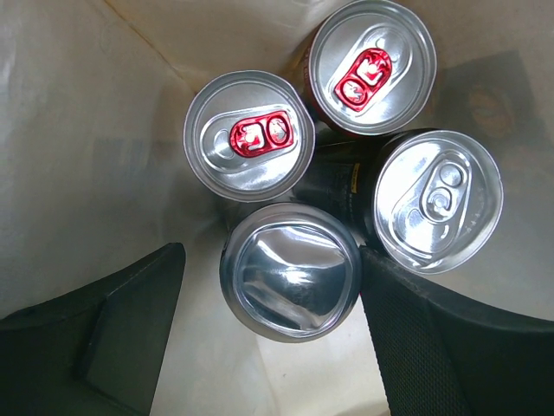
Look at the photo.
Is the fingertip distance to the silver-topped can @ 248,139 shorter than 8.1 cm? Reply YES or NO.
YES

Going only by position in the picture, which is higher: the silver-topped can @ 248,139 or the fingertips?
the silver-topped can @ 248,139

